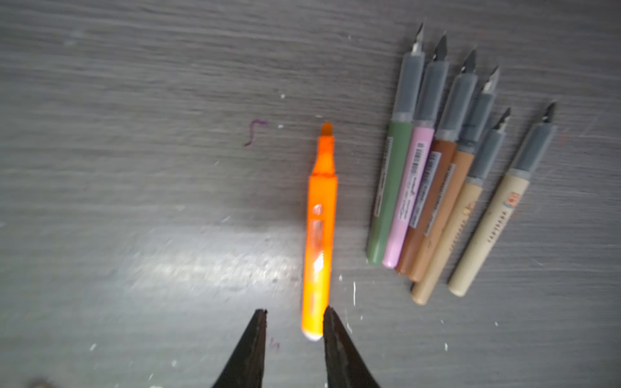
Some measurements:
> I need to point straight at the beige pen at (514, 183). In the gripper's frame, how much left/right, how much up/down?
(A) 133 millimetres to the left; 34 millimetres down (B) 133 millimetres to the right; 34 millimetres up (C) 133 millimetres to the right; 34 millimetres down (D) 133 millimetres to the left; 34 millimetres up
B
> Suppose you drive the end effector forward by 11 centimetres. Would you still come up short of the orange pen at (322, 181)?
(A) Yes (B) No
B
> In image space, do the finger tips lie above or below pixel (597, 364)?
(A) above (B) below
A
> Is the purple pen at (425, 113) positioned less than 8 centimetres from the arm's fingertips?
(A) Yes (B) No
B
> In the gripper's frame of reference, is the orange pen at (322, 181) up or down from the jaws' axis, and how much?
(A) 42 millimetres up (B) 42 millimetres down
A
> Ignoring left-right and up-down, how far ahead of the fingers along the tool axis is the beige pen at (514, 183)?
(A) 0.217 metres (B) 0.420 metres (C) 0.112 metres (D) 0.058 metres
D
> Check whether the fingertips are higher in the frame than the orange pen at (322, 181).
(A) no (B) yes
A
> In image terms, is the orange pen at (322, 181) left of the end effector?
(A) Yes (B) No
B
